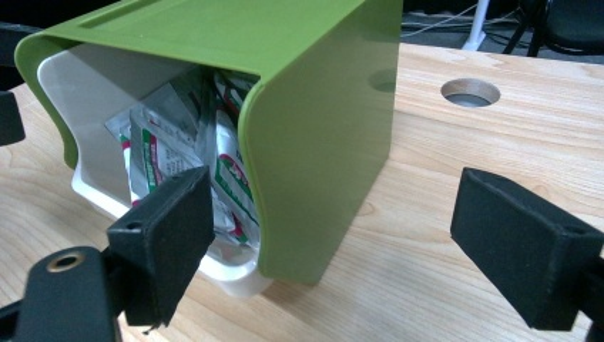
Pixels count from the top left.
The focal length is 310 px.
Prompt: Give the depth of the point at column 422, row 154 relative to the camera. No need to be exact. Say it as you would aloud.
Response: twenty-four centimetres

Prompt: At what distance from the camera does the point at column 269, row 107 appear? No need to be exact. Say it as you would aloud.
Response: nine centimetres

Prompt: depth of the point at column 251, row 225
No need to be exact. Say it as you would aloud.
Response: fourteen centimetres

